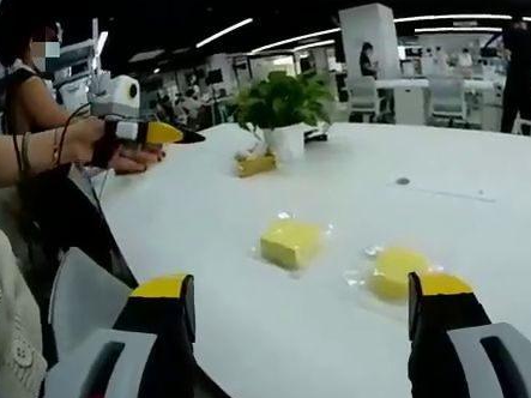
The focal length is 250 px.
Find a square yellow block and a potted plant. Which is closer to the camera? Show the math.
Square yellow block: at (290, 242), depth ≈ 41.2 cm
Potted plant: at (282, 103), depth ≈ 79.8 cm
Depths: 41.2 < 79.8
Answer: square yellow block
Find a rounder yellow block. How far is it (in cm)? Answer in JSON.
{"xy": [388, 283], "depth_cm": 30.5}
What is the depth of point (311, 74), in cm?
86.8
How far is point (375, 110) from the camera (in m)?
3.22
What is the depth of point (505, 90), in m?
2.03
